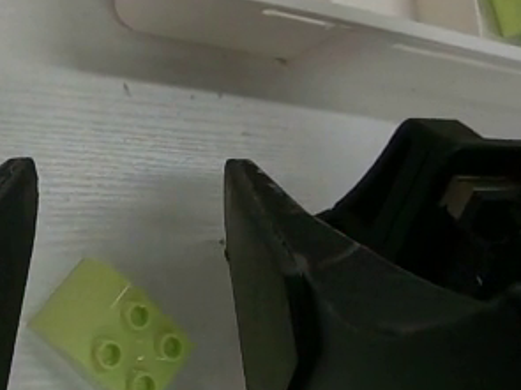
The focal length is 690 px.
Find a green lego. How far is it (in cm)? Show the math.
Pixel: (122, 332)
Opposite edges: (58, 288), (170, 383)
Size in pixels = √((170 - 58)² + (383 - 288)²) = 147 px
Actual size ≈ 5.0 cm
Distance = focal length · actual size / size in pixels = 690 · 5.0 / 147 = 23.5 cm
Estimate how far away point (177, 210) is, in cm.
27.7
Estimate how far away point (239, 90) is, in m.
0.306
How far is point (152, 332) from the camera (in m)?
0.237
